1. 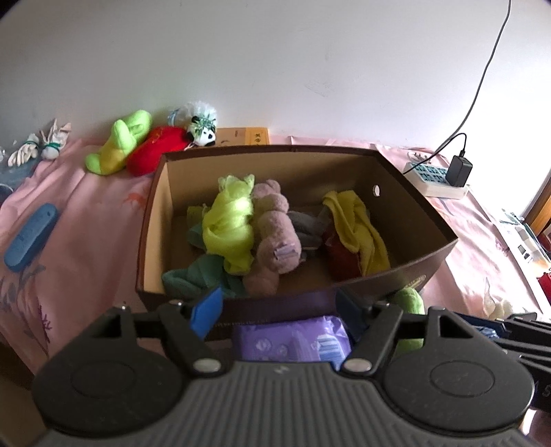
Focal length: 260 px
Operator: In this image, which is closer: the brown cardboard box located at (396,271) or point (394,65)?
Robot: brown cardboard box located at (396,271)
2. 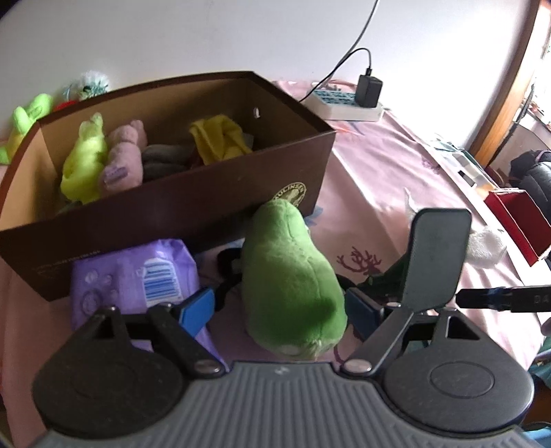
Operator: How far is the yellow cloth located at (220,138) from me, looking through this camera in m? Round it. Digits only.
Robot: 0.30
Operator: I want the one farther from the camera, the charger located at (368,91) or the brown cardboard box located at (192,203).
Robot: charger
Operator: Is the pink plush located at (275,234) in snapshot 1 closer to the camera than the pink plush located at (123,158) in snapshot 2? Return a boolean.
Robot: false
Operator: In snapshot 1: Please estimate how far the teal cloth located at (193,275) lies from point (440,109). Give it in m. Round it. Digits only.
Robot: 0.77
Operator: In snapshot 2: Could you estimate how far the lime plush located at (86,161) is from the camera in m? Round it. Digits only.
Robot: 0.20
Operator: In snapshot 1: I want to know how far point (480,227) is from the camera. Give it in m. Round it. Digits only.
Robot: 0.46
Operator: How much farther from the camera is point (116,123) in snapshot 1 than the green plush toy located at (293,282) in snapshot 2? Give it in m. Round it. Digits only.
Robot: 0.23
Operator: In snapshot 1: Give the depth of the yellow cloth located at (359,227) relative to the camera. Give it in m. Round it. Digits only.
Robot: 0.35
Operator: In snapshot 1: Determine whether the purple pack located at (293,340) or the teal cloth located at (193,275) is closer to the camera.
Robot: purple pack
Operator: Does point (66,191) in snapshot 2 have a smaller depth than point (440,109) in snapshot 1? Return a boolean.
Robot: true
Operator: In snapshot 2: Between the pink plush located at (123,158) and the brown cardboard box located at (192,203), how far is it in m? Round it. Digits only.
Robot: 0.09
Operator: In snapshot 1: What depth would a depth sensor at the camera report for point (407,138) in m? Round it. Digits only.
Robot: 0.67
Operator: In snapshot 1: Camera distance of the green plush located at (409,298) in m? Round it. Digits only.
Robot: 0.24
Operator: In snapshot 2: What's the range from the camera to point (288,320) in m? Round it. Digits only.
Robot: 0.15
